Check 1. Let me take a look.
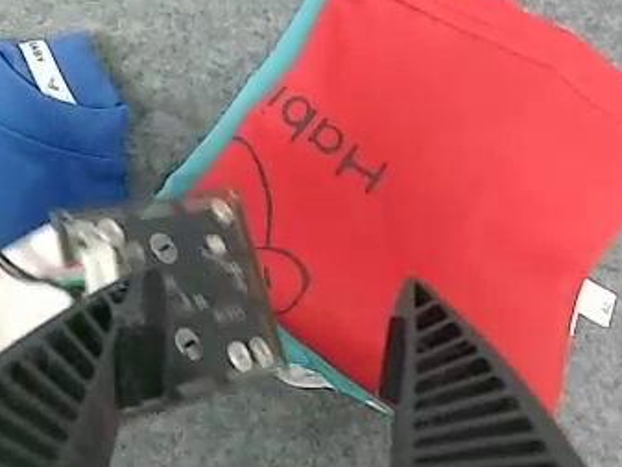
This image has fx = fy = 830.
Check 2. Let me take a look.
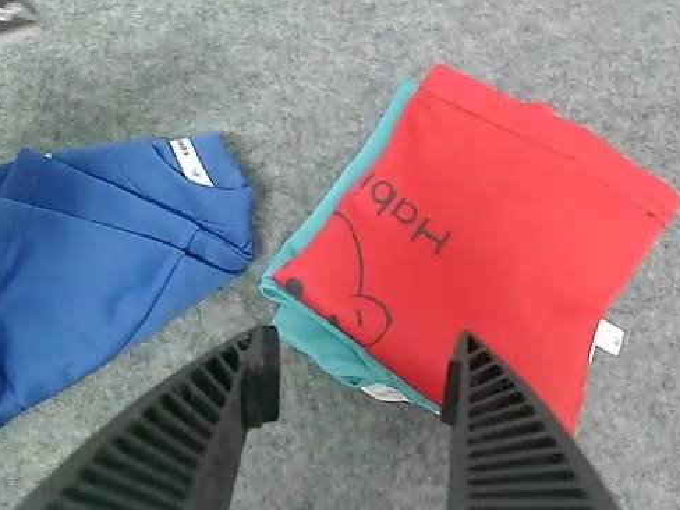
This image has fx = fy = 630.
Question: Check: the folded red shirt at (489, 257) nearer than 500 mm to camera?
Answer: yes

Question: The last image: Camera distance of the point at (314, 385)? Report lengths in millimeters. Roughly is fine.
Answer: 332 mm

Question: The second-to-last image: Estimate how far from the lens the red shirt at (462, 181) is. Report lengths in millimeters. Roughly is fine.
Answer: 327 mm

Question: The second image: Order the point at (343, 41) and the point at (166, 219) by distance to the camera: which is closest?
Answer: the point at (166, 219)

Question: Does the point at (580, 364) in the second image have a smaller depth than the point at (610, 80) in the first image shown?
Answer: yes

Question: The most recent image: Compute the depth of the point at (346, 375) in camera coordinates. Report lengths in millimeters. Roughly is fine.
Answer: 306 mm

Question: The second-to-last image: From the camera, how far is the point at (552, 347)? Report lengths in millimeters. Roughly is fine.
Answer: 302 mm

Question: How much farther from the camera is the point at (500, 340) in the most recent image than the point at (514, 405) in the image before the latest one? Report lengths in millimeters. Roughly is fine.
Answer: 189 mm

